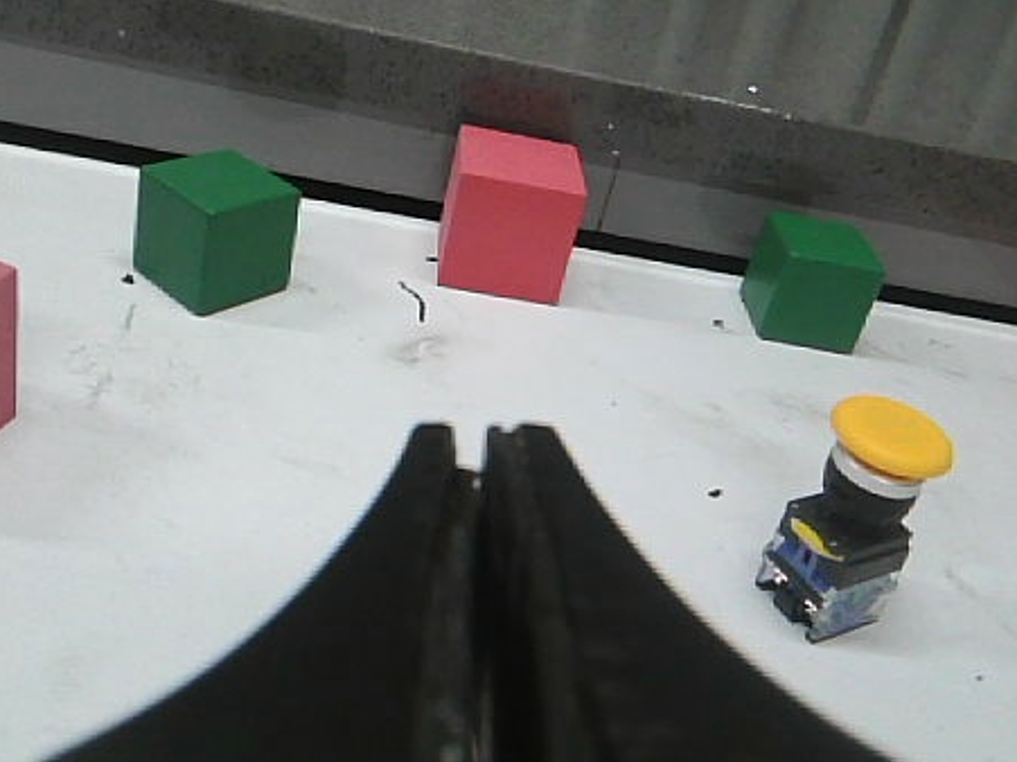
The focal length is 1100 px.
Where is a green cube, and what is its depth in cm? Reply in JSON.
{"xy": [215, 228], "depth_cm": 43.8}
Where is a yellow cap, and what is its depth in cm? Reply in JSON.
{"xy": [887, 436], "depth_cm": 34.6}
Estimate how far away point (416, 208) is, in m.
0.585
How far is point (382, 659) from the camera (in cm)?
7.2
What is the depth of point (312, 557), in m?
0.348
